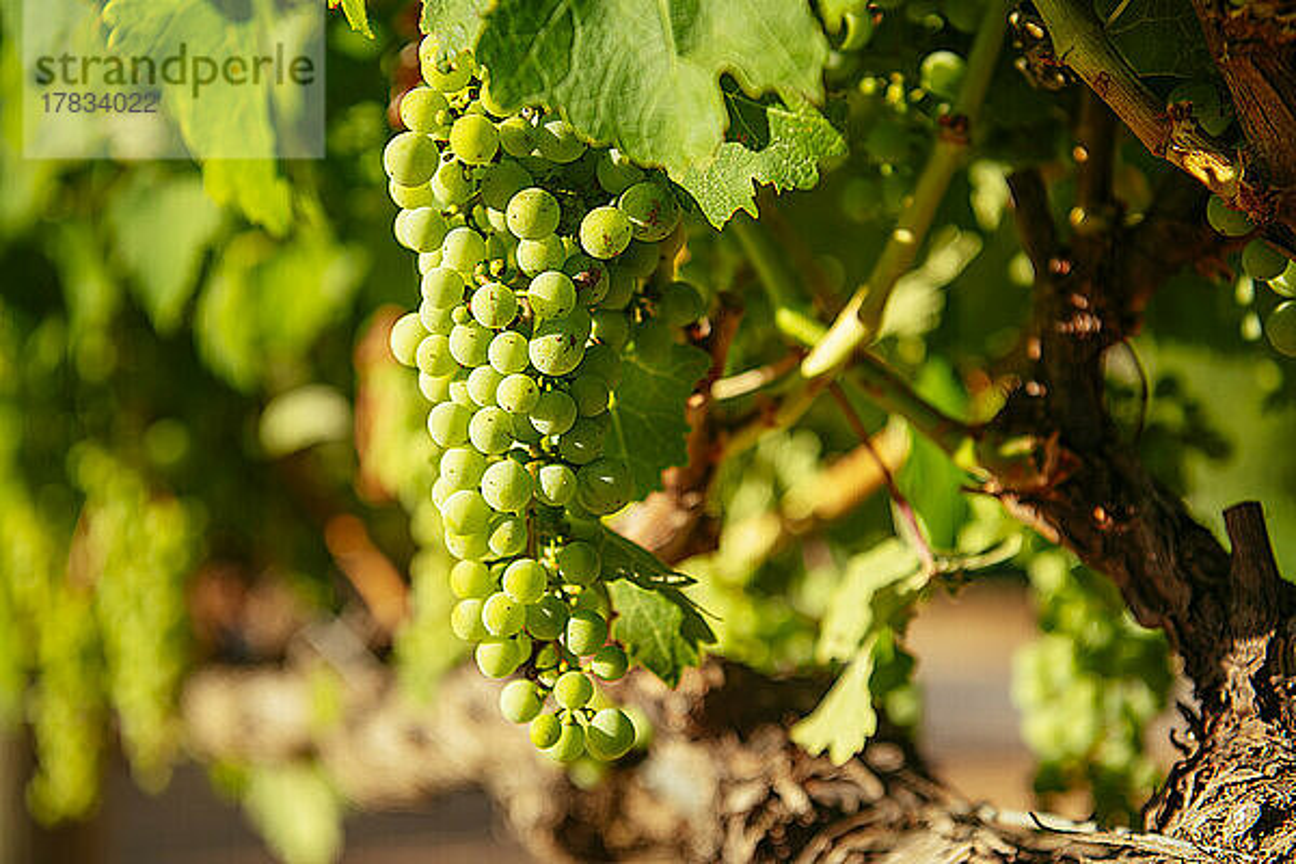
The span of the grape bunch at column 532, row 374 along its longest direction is one hundred seventy-three millimetres.
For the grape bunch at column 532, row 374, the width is sixty-one millimetres.
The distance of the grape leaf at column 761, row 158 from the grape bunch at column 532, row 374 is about seventy-seven millimetres.
